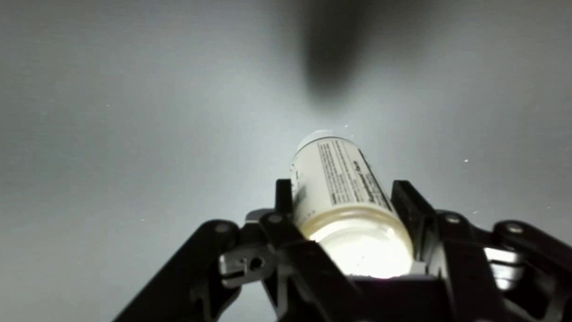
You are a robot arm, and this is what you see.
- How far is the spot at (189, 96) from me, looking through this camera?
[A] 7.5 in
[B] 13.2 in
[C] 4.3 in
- [B]
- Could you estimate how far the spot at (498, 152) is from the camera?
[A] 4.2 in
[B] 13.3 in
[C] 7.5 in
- [B]
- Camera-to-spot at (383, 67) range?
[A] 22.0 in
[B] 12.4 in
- [B]
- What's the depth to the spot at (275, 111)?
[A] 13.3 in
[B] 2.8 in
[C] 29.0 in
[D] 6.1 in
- [A]
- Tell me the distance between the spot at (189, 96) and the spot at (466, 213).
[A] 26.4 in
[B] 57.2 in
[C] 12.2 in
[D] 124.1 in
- [C]
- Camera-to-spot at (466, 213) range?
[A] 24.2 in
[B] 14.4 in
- [B]
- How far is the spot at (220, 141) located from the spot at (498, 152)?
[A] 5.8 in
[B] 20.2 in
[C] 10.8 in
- [C]
